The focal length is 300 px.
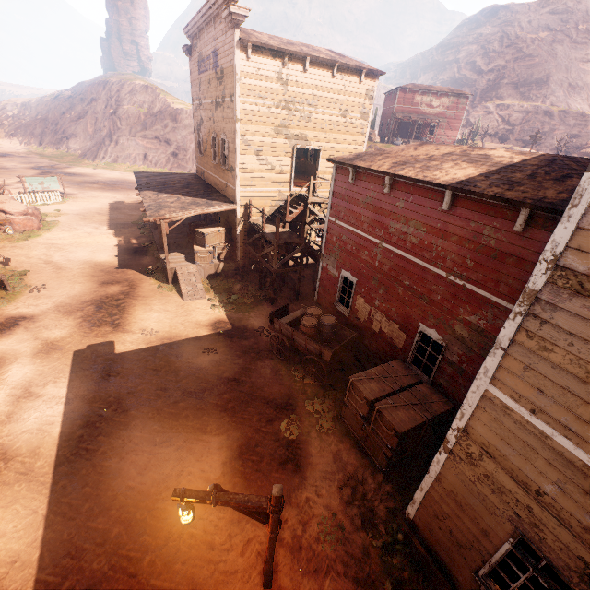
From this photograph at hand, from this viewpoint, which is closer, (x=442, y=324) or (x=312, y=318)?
(x=442, y=324)

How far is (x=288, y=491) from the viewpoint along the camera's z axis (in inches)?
294

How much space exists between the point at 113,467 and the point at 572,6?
344 ft

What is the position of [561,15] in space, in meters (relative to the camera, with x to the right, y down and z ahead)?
(55.84, -58.54, 61.72)

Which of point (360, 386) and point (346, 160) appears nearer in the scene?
point (360, 386)

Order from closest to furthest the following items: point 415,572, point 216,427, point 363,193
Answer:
point 415,572
point 216,427
point 363,193

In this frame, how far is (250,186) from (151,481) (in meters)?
13.4

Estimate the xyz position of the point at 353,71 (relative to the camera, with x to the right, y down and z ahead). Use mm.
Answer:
(3057, -11675, 15406)

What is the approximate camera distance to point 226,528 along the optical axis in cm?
668

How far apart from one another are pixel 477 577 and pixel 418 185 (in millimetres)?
8274

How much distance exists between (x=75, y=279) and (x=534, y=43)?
8760cm

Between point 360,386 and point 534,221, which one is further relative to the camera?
point 360,386

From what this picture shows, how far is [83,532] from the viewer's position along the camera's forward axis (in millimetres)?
6379

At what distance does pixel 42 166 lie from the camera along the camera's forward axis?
43.5 metres

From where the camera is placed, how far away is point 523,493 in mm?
4027

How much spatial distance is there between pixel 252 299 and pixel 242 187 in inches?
233

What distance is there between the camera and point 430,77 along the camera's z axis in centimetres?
7044

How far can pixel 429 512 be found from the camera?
563 centimetres

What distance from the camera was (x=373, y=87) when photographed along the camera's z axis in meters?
16.3

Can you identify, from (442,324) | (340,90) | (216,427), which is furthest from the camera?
(340,90)

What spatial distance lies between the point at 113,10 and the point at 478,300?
99.3 m

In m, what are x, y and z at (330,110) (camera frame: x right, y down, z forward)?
(1.90, -9.90, 15.80)

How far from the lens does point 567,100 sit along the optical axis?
176ft
